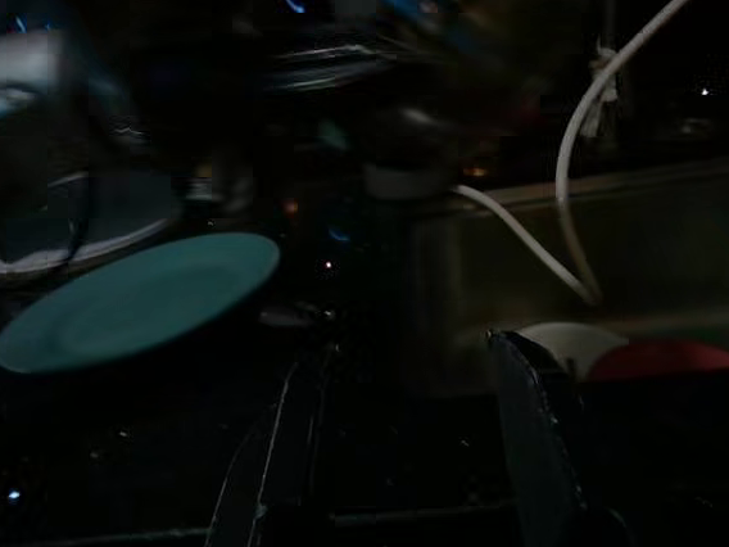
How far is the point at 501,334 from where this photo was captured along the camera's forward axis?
0.347 feet

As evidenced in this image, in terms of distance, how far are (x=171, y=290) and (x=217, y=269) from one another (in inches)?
1.59

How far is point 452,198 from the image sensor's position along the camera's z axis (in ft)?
1.87

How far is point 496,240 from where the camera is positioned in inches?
21.00

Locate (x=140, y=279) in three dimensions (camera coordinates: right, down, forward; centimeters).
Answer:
(-18.1, 0.4, 42.2)

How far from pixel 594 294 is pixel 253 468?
0.51m

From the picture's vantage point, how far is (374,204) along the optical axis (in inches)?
22.59

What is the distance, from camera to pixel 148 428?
0.27m

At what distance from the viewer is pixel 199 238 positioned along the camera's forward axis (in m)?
0.46

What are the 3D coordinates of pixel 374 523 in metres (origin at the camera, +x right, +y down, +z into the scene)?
(0.003, 0.085, 0.178)

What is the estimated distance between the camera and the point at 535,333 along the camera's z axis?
0.49m

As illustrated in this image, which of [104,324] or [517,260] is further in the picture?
[517,260]

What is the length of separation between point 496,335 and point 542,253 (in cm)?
44.8

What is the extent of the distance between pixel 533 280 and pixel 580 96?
0.24 m

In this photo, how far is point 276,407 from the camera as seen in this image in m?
0.09

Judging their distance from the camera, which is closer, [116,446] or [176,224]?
[116,446]

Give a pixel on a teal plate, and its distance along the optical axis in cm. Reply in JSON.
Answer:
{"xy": [139, 298], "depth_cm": 40.1}

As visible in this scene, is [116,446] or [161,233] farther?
[161,233]
